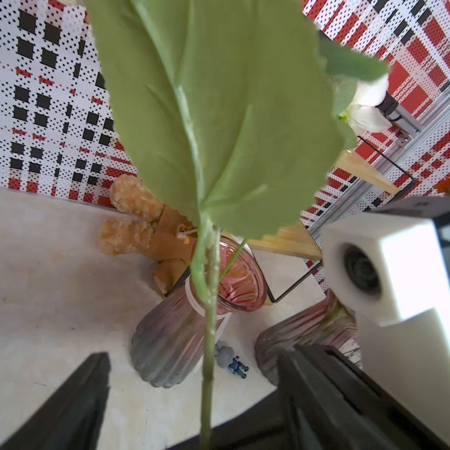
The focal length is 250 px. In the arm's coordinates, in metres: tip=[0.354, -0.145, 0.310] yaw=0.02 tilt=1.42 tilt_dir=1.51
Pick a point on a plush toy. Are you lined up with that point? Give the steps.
Plush toy: at (159, 236)
Spot straight below the gripper: below the image
Gap right in the image ≈ 0.041 m
Gap up in the image ≈ 0.314 m
Image right, in the arm's axes = (cos(yaw), sin(yaw)) = (cos(0.02), sin(0.02)) = (1.000, 0.020)
Image up, in the arm's axes = (-sin(yaw), cos(yaw)) = (-0.020, 1.000)
Move = gap right · image right + gap up · image up = 0.041 · (1.000, 0.020) + 0.314 · (-0.020, 1.000) = (0.035, 0.315) m
Goal = tip + move = (0.354, -0.145) + (0.035, 0.315) = (0.389, 0.170) m
Distance to move = √(0.035² + 0.315²) = 0.317 m
Lined up (within 0.02 m)? 0.317 ≥ 0.02, so no
